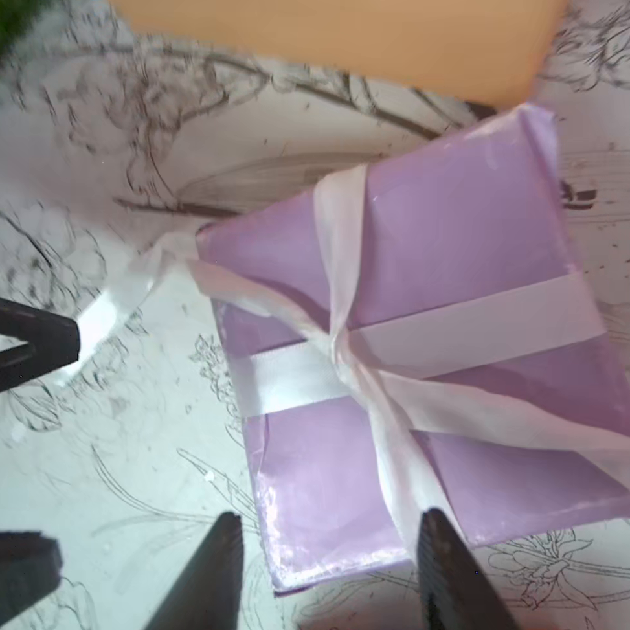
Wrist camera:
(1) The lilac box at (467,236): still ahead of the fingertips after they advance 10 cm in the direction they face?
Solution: No.
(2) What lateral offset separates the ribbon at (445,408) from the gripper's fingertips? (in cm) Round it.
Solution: 4 cm right.
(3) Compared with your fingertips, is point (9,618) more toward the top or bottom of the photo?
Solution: Bottom.
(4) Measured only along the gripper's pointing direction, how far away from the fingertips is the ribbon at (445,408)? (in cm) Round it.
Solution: 6 cm.
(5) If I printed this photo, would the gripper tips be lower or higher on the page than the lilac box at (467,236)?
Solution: Lower.
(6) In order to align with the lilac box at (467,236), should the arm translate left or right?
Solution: Right.
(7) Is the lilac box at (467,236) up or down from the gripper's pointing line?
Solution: Up.
